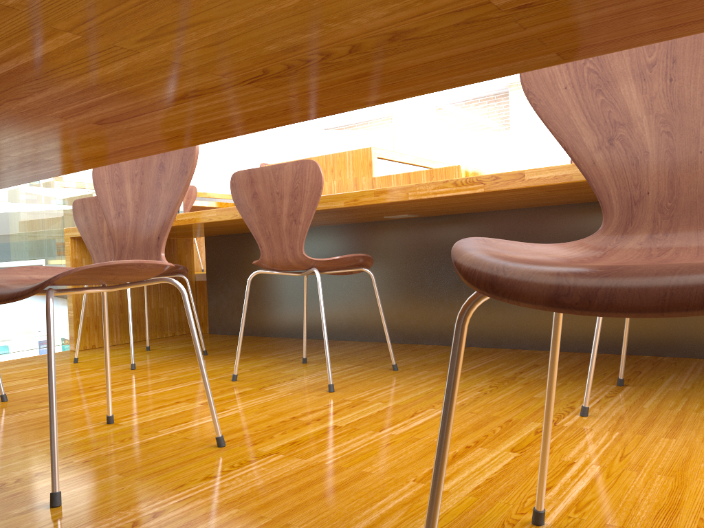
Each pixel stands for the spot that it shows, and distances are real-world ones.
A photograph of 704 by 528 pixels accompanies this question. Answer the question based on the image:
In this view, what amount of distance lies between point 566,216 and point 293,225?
3.50 feet

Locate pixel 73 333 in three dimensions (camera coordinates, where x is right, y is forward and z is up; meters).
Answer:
(-1.36, 2.98, -0.34)

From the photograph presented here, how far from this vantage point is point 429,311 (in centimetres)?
264

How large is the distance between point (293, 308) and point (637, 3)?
275 cm

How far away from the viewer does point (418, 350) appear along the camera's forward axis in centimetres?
250

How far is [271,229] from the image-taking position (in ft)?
6.36

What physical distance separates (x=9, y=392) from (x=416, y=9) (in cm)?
207

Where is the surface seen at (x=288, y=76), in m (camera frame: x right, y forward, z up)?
(-0.06, 0.57, 0.17)

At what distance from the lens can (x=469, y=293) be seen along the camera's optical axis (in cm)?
253

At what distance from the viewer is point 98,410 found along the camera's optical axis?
1687 mm

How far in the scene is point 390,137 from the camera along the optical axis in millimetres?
8008

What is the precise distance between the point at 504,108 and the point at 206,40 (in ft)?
24.1

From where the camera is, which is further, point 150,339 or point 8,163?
point 150,339

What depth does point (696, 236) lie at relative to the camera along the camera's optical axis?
69 centimetres

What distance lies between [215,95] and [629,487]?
34.0 inches

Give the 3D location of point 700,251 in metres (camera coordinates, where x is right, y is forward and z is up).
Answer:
(0.38, 0.67, 0.01)

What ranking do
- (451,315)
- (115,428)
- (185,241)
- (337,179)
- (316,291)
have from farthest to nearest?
(185,241), (337,179), (316,291), (451,315), (115,428)

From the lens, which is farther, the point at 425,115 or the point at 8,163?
the point at 425,115

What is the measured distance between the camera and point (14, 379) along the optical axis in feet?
7.38

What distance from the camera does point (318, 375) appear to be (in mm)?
2068

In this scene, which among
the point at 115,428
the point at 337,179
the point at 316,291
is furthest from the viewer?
the point at 337,179

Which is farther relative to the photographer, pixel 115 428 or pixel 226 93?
pixel 115 428

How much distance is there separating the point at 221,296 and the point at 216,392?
161 centimetres
